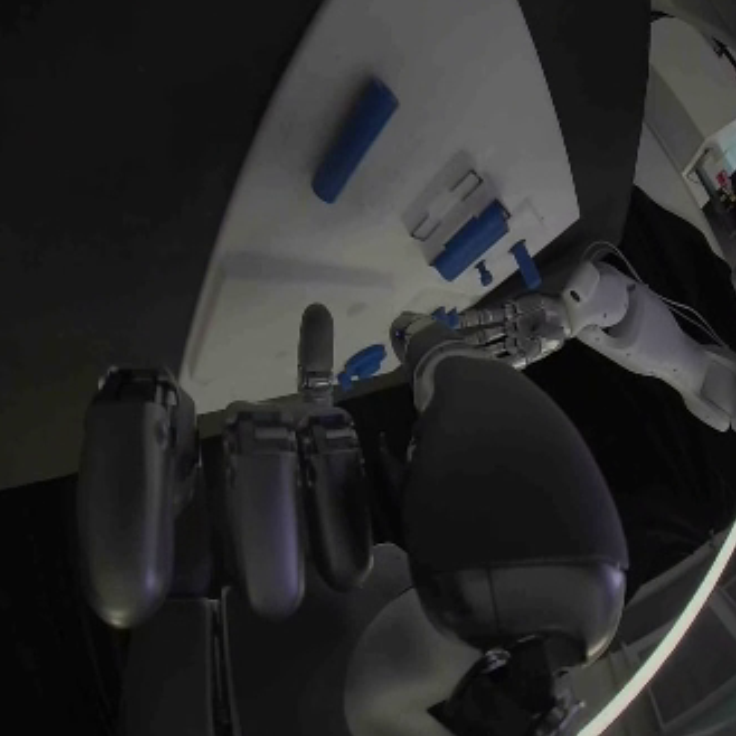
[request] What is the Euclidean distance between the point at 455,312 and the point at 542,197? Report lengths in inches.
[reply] approximately 6.9 in
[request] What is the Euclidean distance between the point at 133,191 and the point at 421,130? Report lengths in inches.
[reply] approximately 5.6 in
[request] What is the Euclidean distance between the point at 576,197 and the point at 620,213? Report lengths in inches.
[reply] approximately 9.5 in
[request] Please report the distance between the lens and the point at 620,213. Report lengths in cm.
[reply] approximately 38.6 cm
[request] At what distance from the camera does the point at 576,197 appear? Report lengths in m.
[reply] approximately 0.272 m
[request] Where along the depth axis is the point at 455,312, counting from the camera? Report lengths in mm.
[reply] approximately 395 mm
